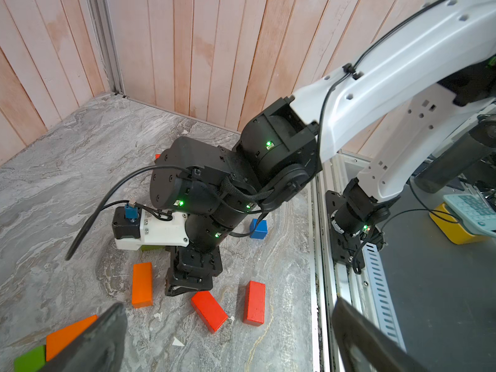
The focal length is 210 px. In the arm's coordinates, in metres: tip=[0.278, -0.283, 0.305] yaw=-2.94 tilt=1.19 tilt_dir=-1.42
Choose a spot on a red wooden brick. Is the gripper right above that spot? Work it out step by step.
Red wooden brick: at (210, 312)
Going straight down, the gripper lands at: (202, 361)
Gap right in the picture ≈ 0.007 m
Gap up in the picture ≈ 0.056 m
Picture right, in the arm's axes = (cos(yaw), sin(yaw)) = (cos(-2.94), sin(-2.94)) = (-0.980, -0.200)
Picture up, in the arm's axes = (-sin(yaw), cos(yaw)) = (0.200, -0.980)
Move = gap right × picture right + gap up × picture up = 0.007 × (-0.980, -0.200) + 0.056 × (0.200, -0.980) = (0.004, -0.056) m
Target = tip + move = (0.278, -0.283) + (0.004, -0.056) = (0.282, -0.339) m
Distance to move = √(0.004² + (-0.056)²) = 0.056 m
Lined up (within 0.02 m)? 0.056 ≥ 0.02, so no
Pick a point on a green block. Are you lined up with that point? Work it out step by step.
Green block: at (33, 355)
Going straight down, the gripper lands at: (202, 361)
Gap right in the picture ≈ -0.214 m
Gap up in the picture ≈ 0.000 m
Picture right, in the arm's axes = (cos(yaw), sin(yaw)) = (cos(-2.94), sin(-2.94)) = (-0.980, -0.200)
Picture up, in the arm's axes = (-sin(yaw), cos(yaw)) = (0.200, -0.980)
Move = gap right × picture right + gap up × picture up = -0.214 × (-0.980, -0.200) + 0.000 × (0.200, -0.980) = (0.210, 0.043) m
Target = tip + move = (0.278, -0.283) + (0.210, 0.043) = (0.488, -0.240) m
Distance to move = √(0.210² + 0.043²) = 0.214 m
Lined up (within 0.02 m)? 0.214 ≥ 0.02, so no
